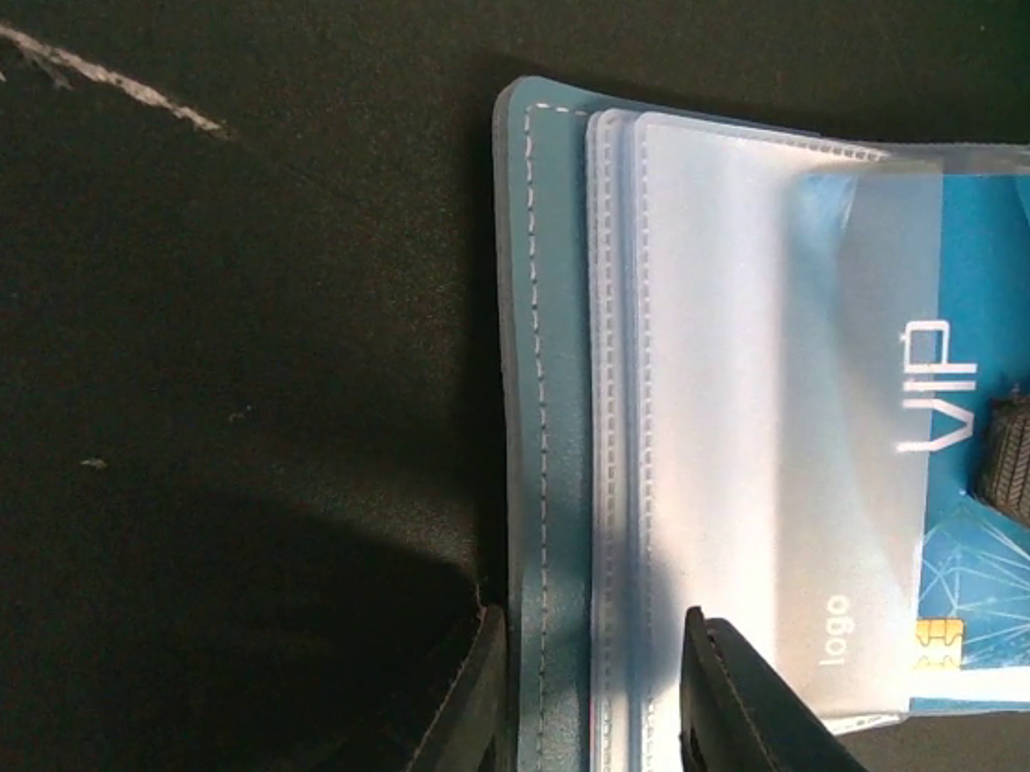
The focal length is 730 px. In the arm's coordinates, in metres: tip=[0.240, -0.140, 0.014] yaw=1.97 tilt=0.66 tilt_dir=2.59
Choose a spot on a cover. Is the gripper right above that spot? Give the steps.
Cover: pixel (548, 416)
Spot straight below the gripper: (594, 654)
Offset right in the image ~ -0.007 m
Offset up in the image ~ 0.032 m
Image right, in the arm's axes = (cos(yaw), sin(yaw)) = (cos(1.97), sin(1.97)) = (-0.389, 0.921)
Image up, in the arm's axes = (-sin(yaw), cos(yaw)) = (-0.921, -0.389)
Move = offset right * image right + offset up * image up = -0.007 * (-0.389, 0.921) + 0.032 * (-0.921, -0.389) = (-0.027, -0.019) m
New position = tip + move = (0.240, -0.140) + (-0.027, -0.019) = (0.213, -0.159) m
Distance to move = sqrt((-0.027)**2 + (-0.019)**2) = 0.033 m
Lined up (within 0.02 m)? 0.033 >= 0.02, so no
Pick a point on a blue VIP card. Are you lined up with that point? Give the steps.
Blue VIP card: pixel (1008, 305)
Spot straight below the gripper: (594, 654)
Offset right in the image ~ 0.066 m
Offset up in the image ~ 0.047 m
Image right, in the arm's axes = (cos(yaw), sin(yaw)) = (cos(1.97), sin(1.97)) = (-0.389, 0.921)
Image up, in the arm's axes = (-sin(yaw), cos(yaw)) = (-0.921, -0.389)
Move = offset right * image right + offset up * image up = 0.066 * (-0.389, 0.921) + 0.047 * (-0.921, -0.389) = (-0.069, 0.043) m
New position = tip + move = (0.240, -0.140) + (-0.069, 0.043) = (0.171, -0.097) m
Distance to move = sqrt((-0.069)**2 + 0.043**2) = 0.081 m
Lined up (within 0.02 m)? 0.081 >= 0.02, so no
